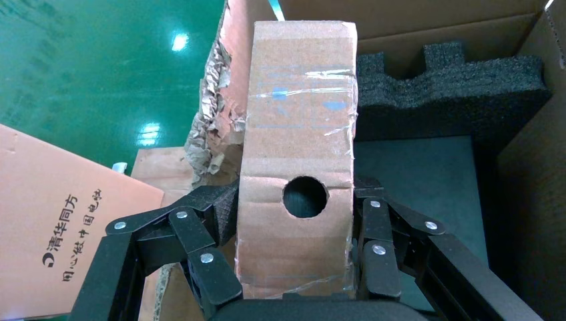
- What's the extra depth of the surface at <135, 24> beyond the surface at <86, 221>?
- 84.0 centimetres
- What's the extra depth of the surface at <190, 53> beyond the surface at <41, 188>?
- 73.4 centimetres
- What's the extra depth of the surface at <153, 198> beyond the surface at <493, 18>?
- 77.0 centimetres
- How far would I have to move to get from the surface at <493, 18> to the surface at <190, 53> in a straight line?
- 139.6 centimetres
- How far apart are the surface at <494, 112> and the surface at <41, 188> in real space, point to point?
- 97.0 centimetres
